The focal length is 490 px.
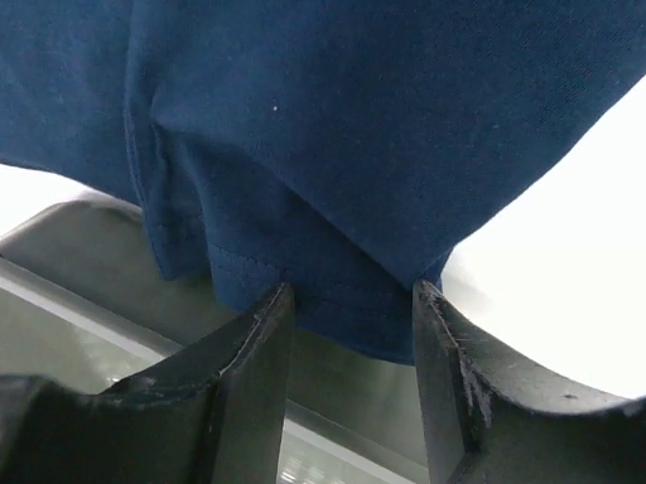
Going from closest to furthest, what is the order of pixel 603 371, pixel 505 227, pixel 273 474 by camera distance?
pixel 273 474 < pixel 505 227 < pixel 603 371

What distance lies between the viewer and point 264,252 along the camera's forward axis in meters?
0.16

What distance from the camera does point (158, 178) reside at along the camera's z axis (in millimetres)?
166

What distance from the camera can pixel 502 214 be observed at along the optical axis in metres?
0.15

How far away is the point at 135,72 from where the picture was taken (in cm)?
14.7

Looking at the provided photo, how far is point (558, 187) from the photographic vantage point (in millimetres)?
132

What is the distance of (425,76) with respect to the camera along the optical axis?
0.12 m

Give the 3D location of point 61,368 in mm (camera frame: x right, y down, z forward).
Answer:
(-159, 77, 307)

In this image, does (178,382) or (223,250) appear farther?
(223,250)

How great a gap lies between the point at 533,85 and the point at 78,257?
0.17 metres

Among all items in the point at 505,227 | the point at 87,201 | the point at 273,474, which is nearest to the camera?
the point at 273,474

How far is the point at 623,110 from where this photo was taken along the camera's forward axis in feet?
0.37

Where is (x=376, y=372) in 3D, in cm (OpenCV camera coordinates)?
(1.8, 4.5, 16.9)

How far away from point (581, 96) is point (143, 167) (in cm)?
13.1

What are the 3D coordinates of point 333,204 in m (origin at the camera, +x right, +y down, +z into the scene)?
(0.003, -0.011, 0.142)

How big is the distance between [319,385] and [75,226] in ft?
0.39

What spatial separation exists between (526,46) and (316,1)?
50mm

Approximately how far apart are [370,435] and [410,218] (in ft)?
0.22

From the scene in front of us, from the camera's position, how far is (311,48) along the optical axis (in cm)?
12.1

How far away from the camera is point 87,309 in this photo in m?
0.17

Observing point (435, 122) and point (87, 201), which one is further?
point (87, 201)

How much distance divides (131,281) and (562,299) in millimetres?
150

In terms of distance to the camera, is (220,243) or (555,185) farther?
(220,243)
